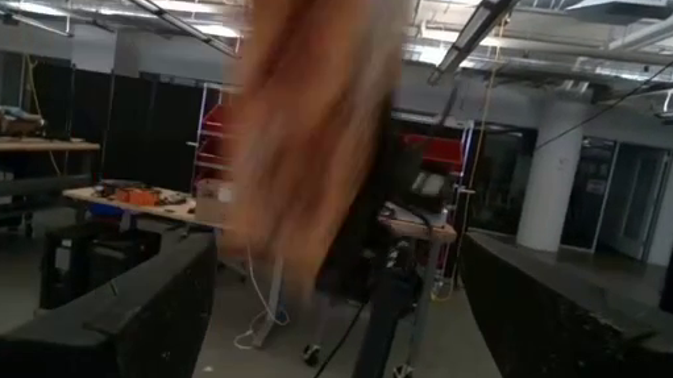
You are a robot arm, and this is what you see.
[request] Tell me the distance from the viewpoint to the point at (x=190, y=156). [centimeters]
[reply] About 484.0 centimeters from the camera.
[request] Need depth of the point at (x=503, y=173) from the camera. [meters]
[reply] Somewhere near 5.691 meters.
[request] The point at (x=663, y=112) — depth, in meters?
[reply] 5.505 meters.
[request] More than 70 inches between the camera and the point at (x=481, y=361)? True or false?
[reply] True.
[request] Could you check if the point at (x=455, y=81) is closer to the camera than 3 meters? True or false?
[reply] False.
